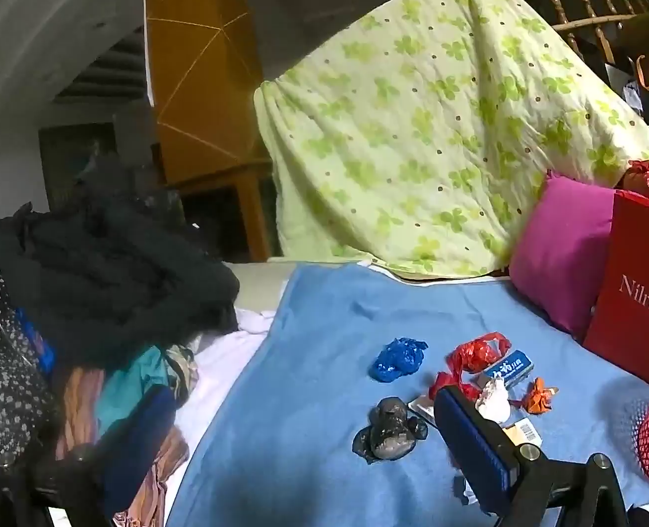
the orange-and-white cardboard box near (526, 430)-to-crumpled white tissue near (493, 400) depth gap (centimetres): 8
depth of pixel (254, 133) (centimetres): 114
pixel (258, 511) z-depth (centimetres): 29
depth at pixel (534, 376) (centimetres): 43
